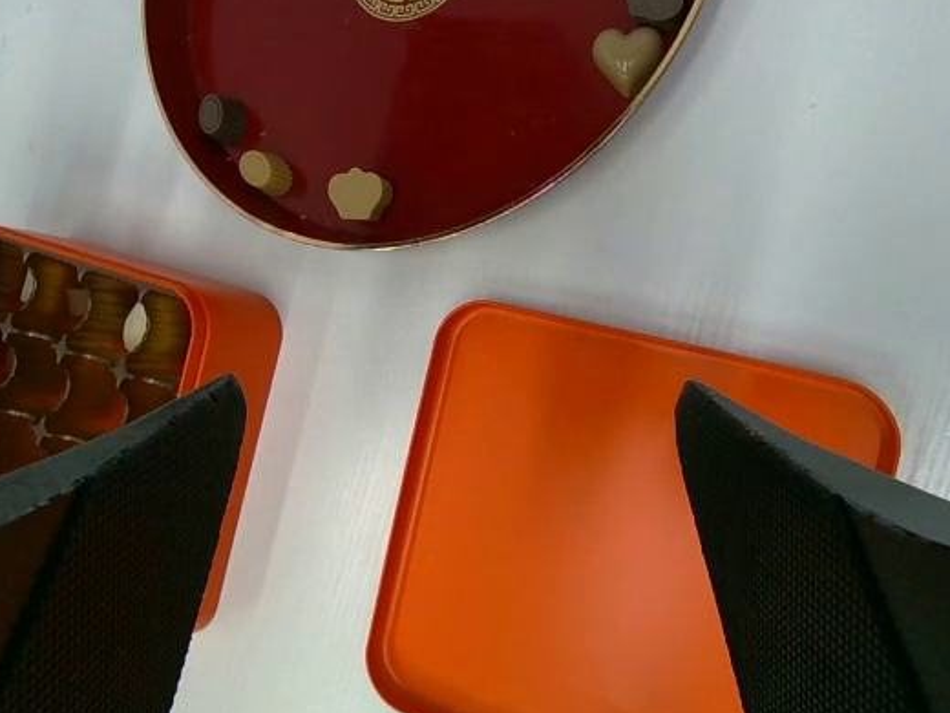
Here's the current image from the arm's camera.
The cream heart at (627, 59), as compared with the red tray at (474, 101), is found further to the right in the image.
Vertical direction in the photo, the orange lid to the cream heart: up.
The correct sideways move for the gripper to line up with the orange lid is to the right.
